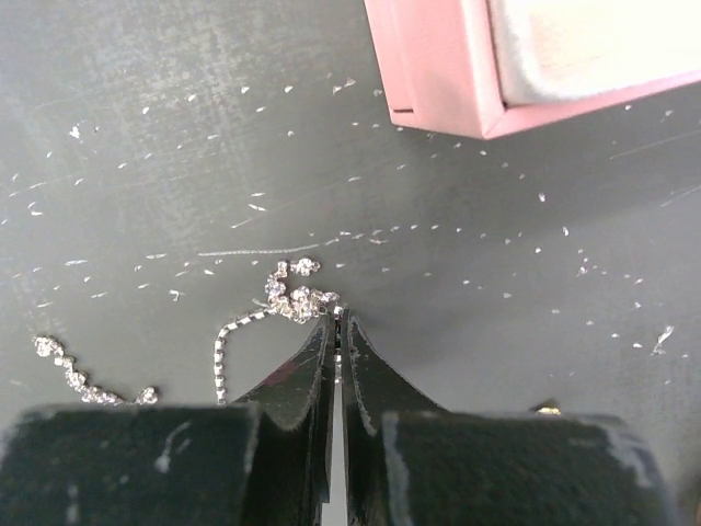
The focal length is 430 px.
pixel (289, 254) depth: 0.145 metres.
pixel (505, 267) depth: 0.153 metres.
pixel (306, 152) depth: 0.134 metres.
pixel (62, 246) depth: 0.138 metres.
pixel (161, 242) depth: 0.140 metres.
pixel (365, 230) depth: 0.144 metres.
